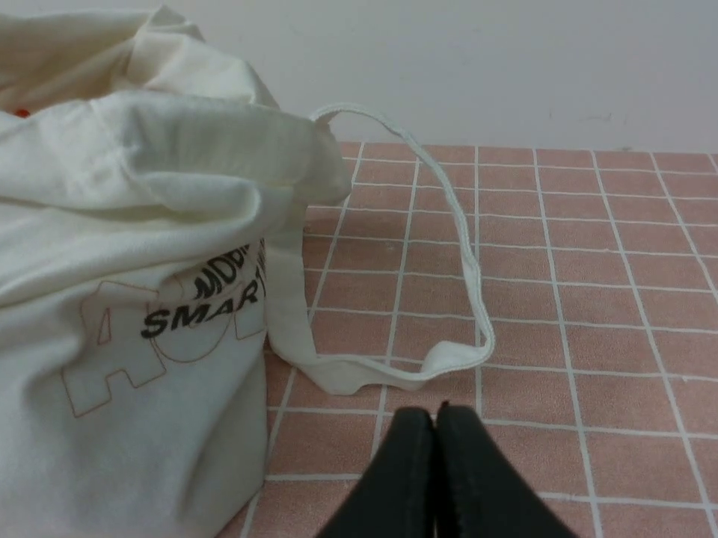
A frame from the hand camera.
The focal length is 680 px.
A string stretched from pixel (474, 185) to pixel (28, 39) would measure 31 cm.
Measured from the camera, pixel (28, 39) is 32 cm away.
The camera is separated from pixel (246, 197) by 25 cm.
The depth of pixel (474, 185) is 51 cm.
The distance between the lens and pixel (538, 209) is 48 cm.
The difference in camera distance, pixel (549, 150) minus pixel (413, 270), is 13 cm.
Judging by eye, pixel (461, 136) is 57 cm from the camera.
